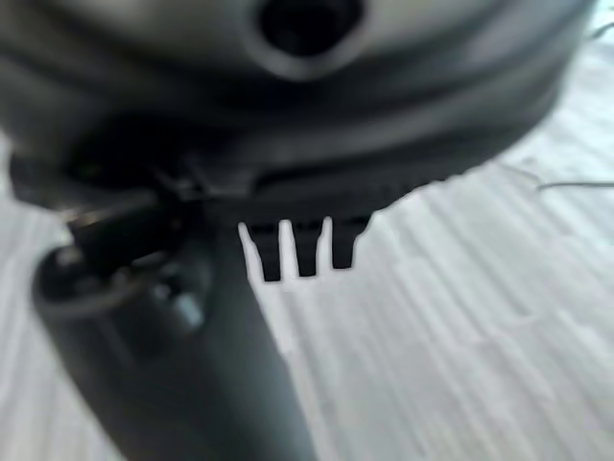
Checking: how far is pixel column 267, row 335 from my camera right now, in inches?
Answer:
Approximately 4.4 inches.
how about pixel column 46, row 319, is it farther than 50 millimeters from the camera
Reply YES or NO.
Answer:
YES.
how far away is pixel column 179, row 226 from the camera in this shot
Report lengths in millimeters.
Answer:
Approximately 75 millimeters.
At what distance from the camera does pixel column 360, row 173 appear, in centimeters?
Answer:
Approximately 6.5 centimeters.
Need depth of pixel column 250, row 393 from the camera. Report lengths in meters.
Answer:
Approximately 0.095 meters.
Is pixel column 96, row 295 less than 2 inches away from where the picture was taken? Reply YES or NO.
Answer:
NO.
